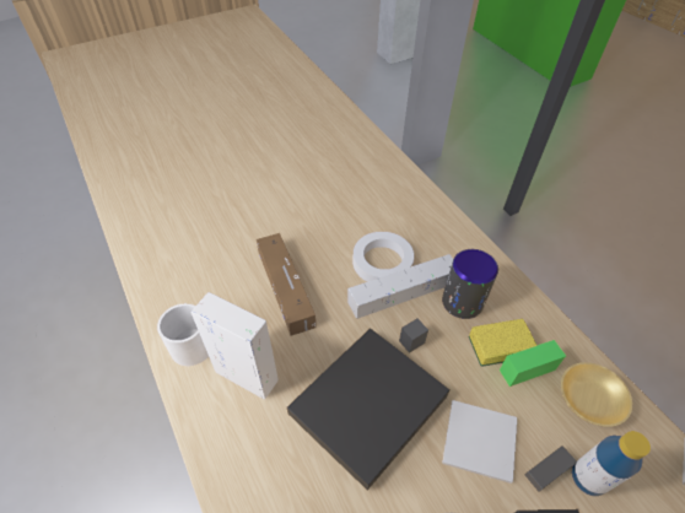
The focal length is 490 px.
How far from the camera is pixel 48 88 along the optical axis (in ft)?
7.921

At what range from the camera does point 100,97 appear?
128.7 cm

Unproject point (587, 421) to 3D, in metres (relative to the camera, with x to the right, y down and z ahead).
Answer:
(0.359, 0.243, 0.718)

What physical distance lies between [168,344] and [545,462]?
0.575 meters

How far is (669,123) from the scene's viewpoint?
228.7cm

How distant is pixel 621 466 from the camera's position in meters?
0.595

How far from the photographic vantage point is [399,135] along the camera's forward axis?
7.233 feet

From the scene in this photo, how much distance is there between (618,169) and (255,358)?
77.04 inches

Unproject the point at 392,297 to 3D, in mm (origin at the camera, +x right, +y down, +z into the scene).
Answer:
(86, 72, 850)

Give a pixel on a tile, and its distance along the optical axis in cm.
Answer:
[480, 441], 71.2 cm

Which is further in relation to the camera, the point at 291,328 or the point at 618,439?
the point at 291,328

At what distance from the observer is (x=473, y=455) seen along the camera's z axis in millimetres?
699

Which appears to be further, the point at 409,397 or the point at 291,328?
the point at 291,328

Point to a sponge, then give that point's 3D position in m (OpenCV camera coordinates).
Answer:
(500,340), at (0.255, 0.137, 0.795)

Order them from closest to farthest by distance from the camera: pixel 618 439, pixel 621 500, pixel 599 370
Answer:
1. pixel 618 439
2. pixel 621 500
3. pixel 599 370

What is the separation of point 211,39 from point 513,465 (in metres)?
1.388

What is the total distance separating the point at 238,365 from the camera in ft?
2.313

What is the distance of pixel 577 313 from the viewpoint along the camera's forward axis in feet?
5.253

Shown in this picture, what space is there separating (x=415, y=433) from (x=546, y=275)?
116.5cm
